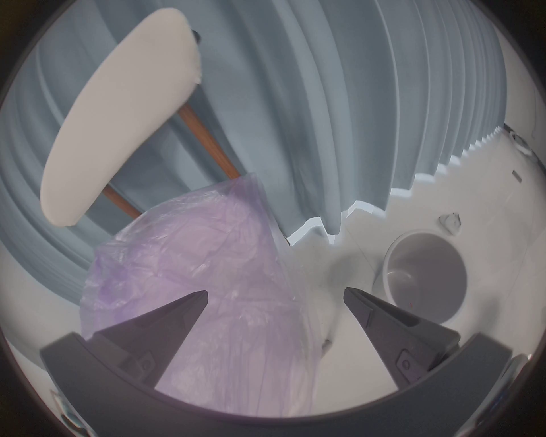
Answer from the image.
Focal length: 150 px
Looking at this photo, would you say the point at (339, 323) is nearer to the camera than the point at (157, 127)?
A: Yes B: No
B: No
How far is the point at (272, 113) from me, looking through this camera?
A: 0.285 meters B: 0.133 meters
A: 0.285 meters
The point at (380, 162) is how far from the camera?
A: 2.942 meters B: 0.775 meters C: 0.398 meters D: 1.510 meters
C: 0.398 meters
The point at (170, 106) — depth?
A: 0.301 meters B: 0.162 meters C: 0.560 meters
B: 0.162 meters
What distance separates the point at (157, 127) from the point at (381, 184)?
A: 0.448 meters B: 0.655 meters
B: 0.655 meters
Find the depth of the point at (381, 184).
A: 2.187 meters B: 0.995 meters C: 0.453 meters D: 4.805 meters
C: 0.453 meters
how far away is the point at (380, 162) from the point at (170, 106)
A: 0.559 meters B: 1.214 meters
A: 0.559 meters
